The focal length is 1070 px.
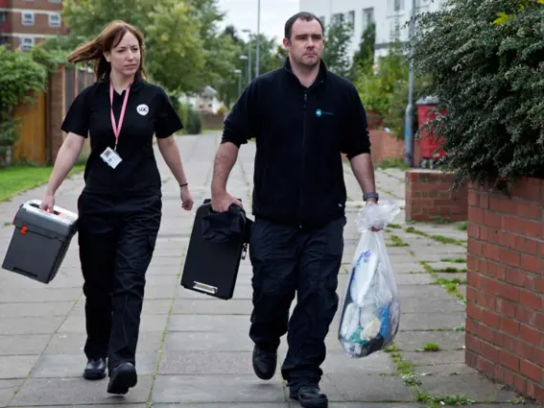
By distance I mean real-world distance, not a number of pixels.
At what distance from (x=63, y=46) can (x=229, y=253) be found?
59.1m

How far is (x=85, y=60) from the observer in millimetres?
5655

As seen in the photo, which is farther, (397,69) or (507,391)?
(397,69)

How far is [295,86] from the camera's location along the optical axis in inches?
205

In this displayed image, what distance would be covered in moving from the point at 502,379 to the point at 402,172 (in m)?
17.5

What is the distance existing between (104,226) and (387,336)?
1.52 metres

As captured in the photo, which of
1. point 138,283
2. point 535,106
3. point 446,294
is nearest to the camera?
point 535,106

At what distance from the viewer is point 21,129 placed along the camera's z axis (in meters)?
22.3

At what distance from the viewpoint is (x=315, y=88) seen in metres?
5.20

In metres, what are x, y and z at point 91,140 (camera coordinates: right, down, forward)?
(-0.92, -0.32, 5.46)

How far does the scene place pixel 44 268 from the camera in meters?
5.46

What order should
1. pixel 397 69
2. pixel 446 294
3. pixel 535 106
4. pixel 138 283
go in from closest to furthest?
pixel 535 106, pixel 138 283, pixel 446 294, pixel 397 69

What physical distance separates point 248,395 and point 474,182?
1.59m

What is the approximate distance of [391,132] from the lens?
85.1 ft

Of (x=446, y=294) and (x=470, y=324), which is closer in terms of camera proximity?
(x=470, y=324)

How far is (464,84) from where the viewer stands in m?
5.20

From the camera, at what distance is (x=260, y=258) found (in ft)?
17.3

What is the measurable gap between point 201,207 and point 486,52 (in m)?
1.59

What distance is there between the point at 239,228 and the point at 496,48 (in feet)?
4.96

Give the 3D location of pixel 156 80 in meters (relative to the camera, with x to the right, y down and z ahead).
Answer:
(-6.32, -6.80, 58.96)

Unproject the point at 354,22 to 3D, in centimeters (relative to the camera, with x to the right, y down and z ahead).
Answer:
(418, -918, 5430)

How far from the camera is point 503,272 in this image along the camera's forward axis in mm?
5379
